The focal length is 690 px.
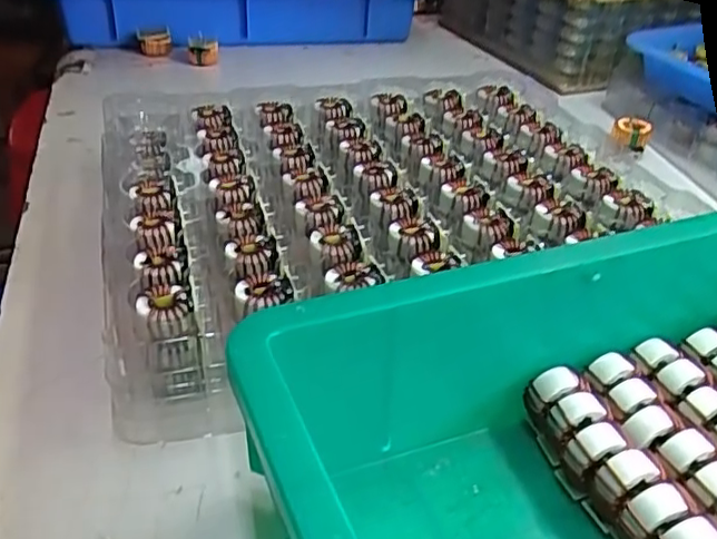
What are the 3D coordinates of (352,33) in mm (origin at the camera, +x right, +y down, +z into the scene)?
(-7, -253, 741)

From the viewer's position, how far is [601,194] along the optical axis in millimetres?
385

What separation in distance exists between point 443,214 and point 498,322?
0.108 metres

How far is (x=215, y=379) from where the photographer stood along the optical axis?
27.7 centimetres

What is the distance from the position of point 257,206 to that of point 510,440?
0.164 meters

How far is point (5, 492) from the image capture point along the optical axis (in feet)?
0.867

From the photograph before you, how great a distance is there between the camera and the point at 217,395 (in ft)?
0.920

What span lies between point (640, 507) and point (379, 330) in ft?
0.354

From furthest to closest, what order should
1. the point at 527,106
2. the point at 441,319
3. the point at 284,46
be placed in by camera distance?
the point at 284,46 > the point at 527,106 > the point at 441,319

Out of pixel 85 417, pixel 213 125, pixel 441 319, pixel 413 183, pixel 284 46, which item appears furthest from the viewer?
pixel 284 46

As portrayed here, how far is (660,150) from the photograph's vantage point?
0.527 m

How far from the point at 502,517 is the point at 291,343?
0.353 ft

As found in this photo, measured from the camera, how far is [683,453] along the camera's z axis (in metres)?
0.254

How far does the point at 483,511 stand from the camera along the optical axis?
26.1 centimetres

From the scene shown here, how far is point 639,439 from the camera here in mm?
260

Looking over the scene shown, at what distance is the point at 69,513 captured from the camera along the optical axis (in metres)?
0.259

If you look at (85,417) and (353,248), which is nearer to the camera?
(85,417)

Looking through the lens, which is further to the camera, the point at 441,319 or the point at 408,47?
the point at 408,47

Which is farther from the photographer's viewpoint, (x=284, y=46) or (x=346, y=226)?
(x=284, y=46)

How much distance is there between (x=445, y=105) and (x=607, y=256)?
0.235 meters

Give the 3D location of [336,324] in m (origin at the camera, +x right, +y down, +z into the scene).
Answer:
(-0.007, 0.018, 0.231)

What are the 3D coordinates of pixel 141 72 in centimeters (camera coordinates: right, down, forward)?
(-21.2, -19.2, 67.5)

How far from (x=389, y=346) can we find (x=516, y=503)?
0.268 ft
